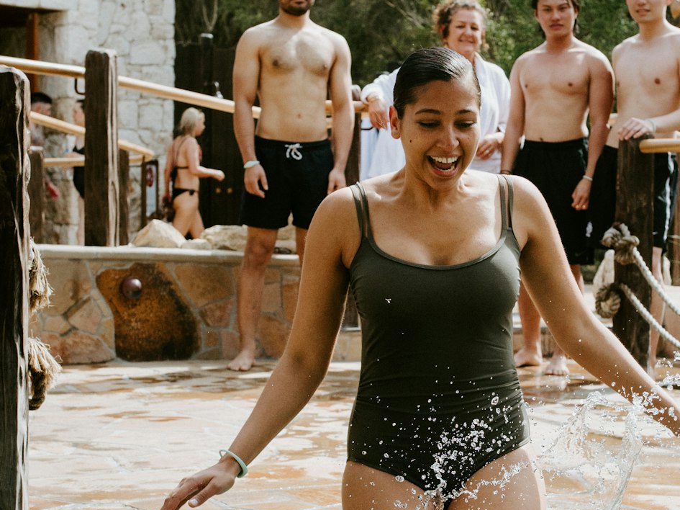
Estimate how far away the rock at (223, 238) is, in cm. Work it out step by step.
Endpoints: (192, 242), (244, 248)
True size ≈ 33.7 cm
Size in the image = √((244 − 192)² + (248 − 242)²) = 52 px
Focal length ≈ 1350 px
Distance = focal length × true size ÷ size in the image = 1350 × 33.7 ÷ 52 = 874.9 cm
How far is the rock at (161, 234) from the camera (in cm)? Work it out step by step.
Endpoints: (132, 241), (185, 243)
True size ≈ 36.1 cm
Size in the image = √((185 − 132)² + (243 − 241)²) = 53 px
Distance = focal length × true size ÷ size in the image = 1350 × 36.1 ÷ 53 = 919.5 cm
